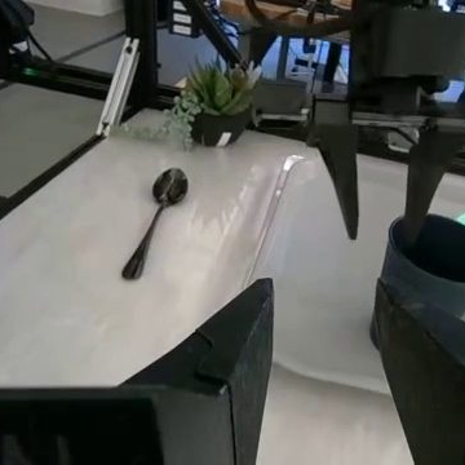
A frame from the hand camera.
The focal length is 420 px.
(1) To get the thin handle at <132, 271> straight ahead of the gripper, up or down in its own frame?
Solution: Down.
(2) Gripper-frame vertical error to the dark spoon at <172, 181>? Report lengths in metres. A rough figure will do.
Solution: Down by 0.06m.
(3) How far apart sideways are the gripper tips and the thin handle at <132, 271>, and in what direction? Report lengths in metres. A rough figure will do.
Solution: Left by 0.16m.
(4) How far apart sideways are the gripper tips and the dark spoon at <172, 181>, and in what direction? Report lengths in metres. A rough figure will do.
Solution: Left by 0.15m.
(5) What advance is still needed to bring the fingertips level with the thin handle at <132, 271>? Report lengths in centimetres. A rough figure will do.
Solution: 26cm.
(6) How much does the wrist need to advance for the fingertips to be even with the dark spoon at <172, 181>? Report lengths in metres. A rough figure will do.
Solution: 0.38m.
